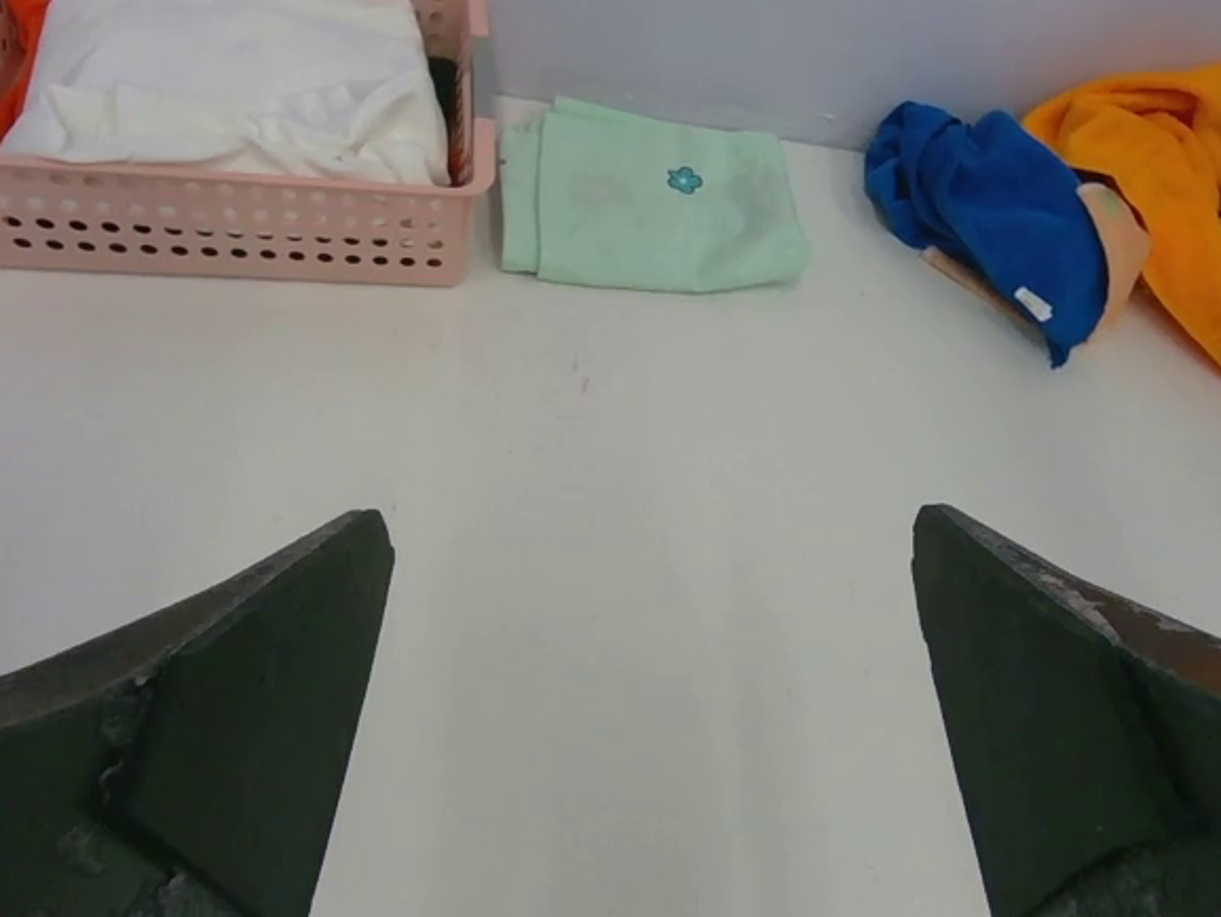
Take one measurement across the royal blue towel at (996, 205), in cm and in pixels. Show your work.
True size ≈ 20.3 cm
Opposite edges: (888, 117), (1110, 298)
Apparent size = √((1110 − 888)² + (298 − 117)²) = 286 px
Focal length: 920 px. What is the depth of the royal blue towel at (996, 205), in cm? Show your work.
Distance from the camera = focal length × true size ÷ apparent size = 920 × 20.3 ÷ 286 = 65.3 cm
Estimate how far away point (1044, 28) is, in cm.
63.9
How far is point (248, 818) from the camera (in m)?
0.10
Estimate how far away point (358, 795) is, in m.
0.37
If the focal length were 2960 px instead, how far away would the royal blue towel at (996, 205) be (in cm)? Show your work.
Distance from the camera = focal length × true size ÷ apparent size = 2960 × 20.3 ÷ 286 = 210.1 cm
